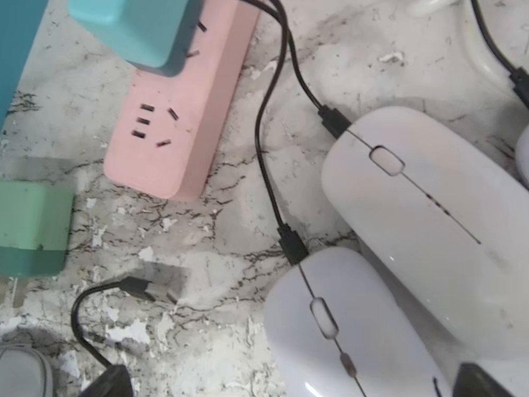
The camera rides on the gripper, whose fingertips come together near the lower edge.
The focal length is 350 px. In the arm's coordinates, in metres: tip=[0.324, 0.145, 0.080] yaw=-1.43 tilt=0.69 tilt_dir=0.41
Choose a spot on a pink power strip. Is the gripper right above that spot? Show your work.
Pink power strip: pixel (190, 91)
Spot straight below the gripper: (310, 346)
Gap right in the image ~ -0.054 m
Gap up in the image ~ 0.103 m
Image right, in the arm's axes = (cos(yaw), sin(yaw)) = (cos(-1.43), sin(-1.43)) = (0.140, -0.990)
Image up, in the arm's axes = (-sin(yaw), cos(yaw)) = (0.990, 0.140)
Move = gap right * image right + gap up * image up = -0.054 * (0.140, -0.990) + 0.103 * (0.990, 0.140) = (0.094, 0.068) m
New position = tip + move = (0.324, 0.145) + (0.094, 0.068) = (0.418, 0.213) m
Length of the move = sqrt(0.094**2 + 0.068**2) = 0.116 m
Lined up (within 0.02 m)? 0.116 >= 0.02, so no
